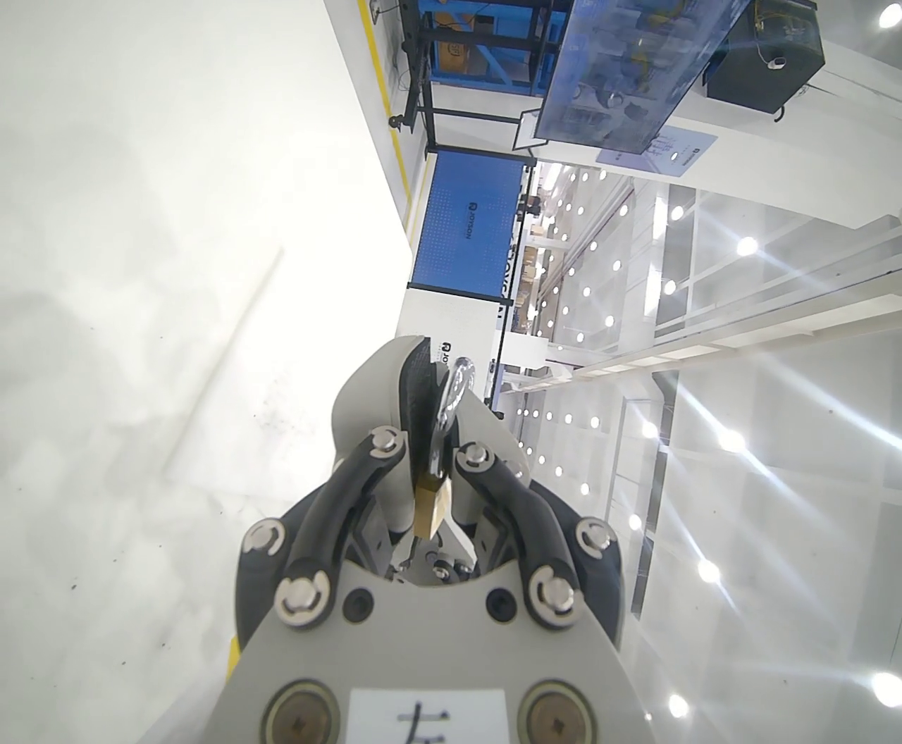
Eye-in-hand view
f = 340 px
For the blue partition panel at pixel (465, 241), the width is 890 millimeters.
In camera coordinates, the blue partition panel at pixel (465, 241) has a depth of 3381 millimeters.
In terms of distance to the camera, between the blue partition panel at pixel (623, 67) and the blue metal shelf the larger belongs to the blue metal shelf.
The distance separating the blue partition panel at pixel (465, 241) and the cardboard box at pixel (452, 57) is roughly 1440 millimeters.
